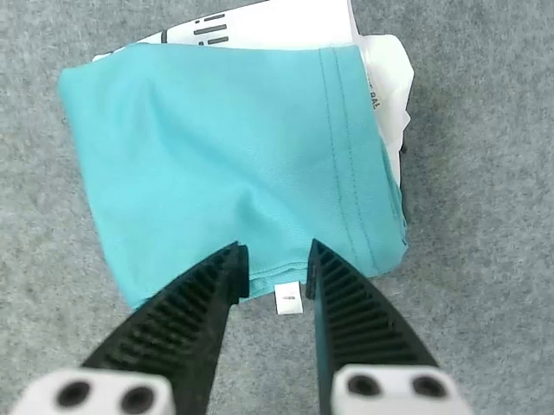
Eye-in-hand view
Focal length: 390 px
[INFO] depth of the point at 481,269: 28.5 centimeters
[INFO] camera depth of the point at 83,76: 20.7 centimeters
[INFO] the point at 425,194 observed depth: 28.0 centimeters
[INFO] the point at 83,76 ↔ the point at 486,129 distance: 26.0 centimeters
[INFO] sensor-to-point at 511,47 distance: 27.5 centimeters
